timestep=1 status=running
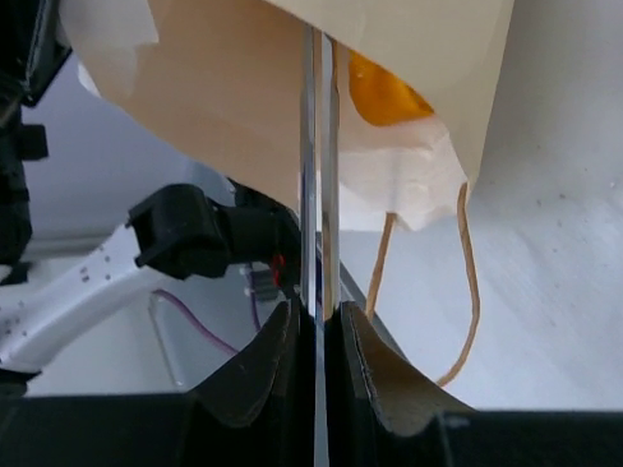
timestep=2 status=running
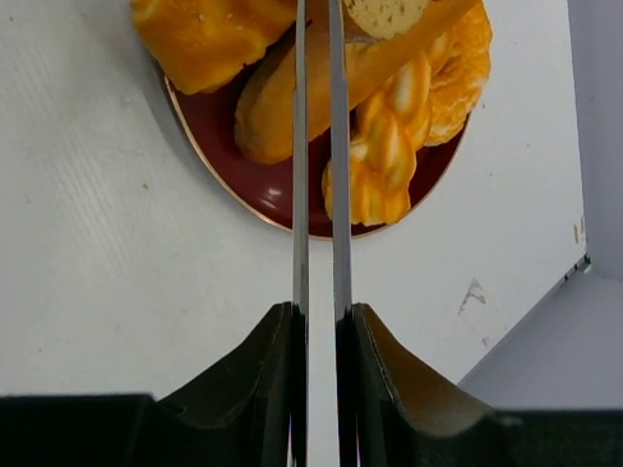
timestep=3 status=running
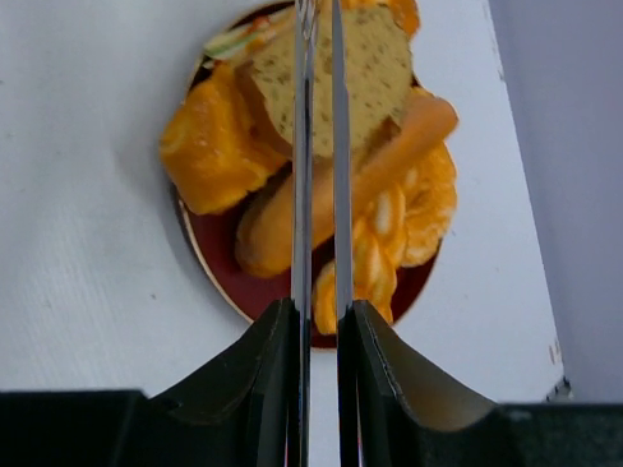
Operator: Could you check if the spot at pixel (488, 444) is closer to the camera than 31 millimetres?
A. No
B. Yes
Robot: A
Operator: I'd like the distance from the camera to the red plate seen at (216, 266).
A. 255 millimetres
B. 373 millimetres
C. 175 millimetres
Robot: B
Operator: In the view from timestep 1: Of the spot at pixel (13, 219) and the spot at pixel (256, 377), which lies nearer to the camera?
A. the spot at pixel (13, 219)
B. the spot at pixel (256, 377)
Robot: B
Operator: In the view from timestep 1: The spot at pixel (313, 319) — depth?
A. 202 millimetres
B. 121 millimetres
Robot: B
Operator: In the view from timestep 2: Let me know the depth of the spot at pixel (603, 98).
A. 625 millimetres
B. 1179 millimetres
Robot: A
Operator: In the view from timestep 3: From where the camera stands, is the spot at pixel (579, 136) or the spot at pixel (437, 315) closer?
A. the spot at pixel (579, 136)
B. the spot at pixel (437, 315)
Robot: B
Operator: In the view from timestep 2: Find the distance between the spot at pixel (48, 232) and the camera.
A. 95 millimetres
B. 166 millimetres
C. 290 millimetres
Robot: C
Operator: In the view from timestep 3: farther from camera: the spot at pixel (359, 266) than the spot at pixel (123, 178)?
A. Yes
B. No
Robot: A
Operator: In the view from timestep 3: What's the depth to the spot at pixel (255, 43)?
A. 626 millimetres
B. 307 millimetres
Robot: B
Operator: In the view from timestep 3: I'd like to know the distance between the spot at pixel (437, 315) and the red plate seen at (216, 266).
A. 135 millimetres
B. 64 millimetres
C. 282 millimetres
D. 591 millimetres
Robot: C
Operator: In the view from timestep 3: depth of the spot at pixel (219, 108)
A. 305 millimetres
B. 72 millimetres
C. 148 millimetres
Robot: A
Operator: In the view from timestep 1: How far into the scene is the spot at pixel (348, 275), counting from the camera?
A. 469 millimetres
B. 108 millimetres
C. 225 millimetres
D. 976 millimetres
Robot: A
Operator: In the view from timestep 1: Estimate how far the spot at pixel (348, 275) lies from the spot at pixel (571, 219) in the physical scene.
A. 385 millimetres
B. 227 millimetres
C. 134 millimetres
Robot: B
